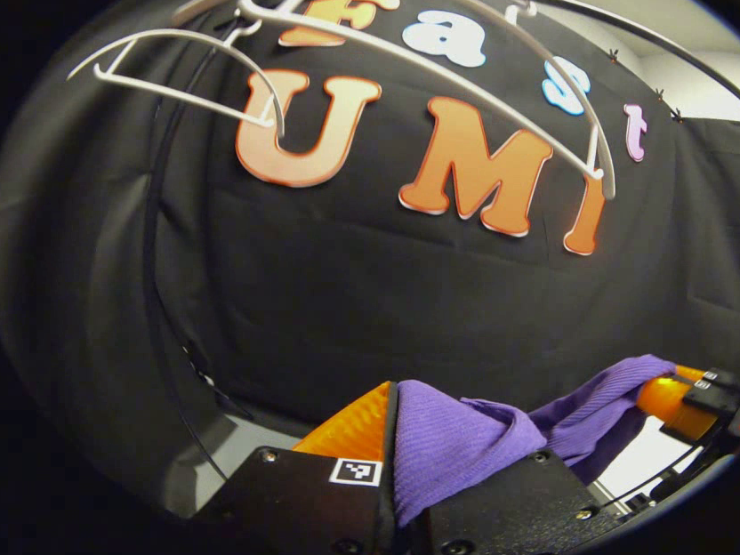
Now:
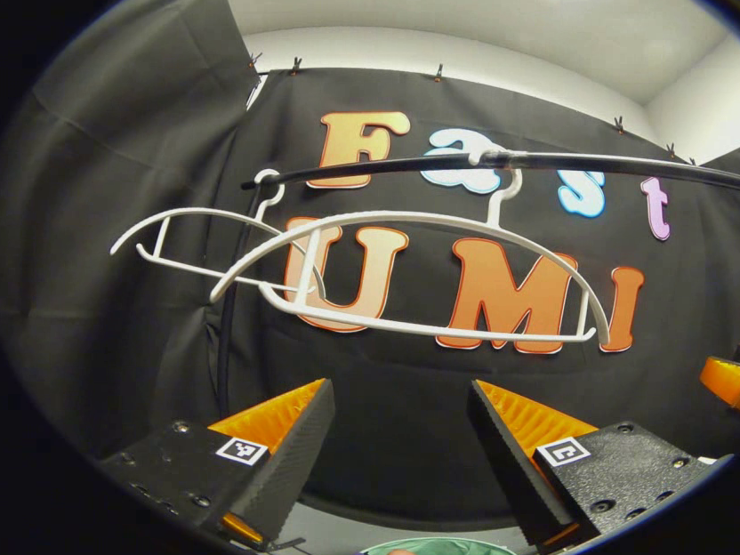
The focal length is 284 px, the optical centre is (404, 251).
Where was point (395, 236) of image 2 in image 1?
[367, 86]
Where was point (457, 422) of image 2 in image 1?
[412, 300]
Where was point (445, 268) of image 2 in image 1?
[416, 124]
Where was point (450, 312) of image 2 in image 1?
[417, 169]
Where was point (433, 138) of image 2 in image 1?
[422, 15]
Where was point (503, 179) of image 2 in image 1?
[489, 59]
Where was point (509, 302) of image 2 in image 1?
[480, 169]
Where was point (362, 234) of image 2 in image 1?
[331, 83]
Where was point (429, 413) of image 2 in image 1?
[382, 286]
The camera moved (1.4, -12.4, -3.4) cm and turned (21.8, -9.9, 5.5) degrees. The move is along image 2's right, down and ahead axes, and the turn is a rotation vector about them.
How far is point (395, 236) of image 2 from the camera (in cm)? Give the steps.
Same point in image 1: (367, 86)
Lens distortion: too large to triangulate
Depth ~ 64.6 cm
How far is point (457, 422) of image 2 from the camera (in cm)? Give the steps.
Same point in image 1: (412, 300)
Lens distortion: too large to triangulate
Depth ~ 55.1 cm
